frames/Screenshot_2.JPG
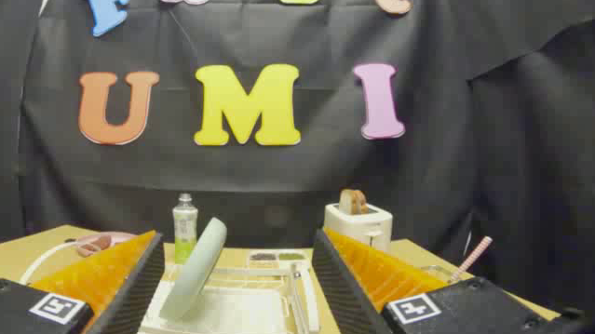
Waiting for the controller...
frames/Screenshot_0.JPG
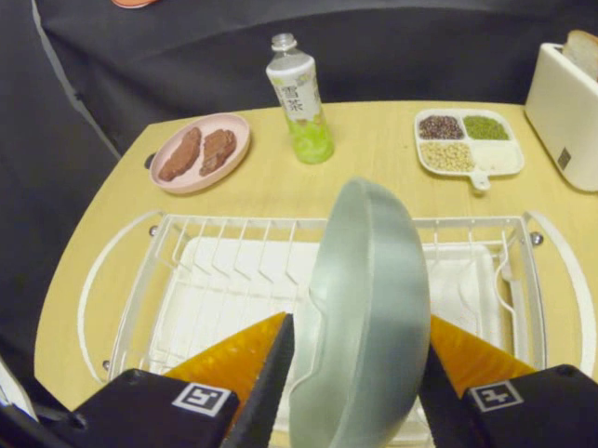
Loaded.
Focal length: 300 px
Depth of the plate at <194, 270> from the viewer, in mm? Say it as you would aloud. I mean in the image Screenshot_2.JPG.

Three hundred thirty-nine millimetres

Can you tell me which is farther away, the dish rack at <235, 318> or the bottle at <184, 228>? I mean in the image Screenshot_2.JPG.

The bottle

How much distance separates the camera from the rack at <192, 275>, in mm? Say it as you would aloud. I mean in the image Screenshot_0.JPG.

Three hundred seventy-five millimetres

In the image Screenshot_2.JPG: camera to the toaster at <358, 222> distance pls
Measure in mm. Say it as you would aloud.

Six hundred fifty-two millimetres

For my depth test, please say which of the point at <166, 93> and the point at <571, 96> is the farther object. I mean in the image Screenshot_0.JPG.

The point at <166, 93>

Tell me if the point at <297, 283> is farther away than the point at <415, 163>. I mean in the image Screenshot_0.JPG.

No

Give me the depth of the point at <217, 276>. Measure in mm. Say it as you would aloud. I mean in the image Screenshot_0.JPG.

Three hundred sixty-six millimetres

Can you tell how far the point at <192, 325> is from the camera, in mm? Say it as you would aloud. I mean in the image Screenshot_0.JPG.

Three hundred thirty-seven millimetres

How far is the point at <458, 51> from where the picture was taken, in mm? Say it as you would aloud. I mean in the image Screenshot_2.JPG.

Nine hundred sixty-eight millimetres

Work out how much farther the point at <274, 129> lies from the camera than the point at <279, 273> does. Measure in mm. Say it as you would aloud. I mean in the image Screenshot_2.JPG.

Three hundred seventy-six millimetres

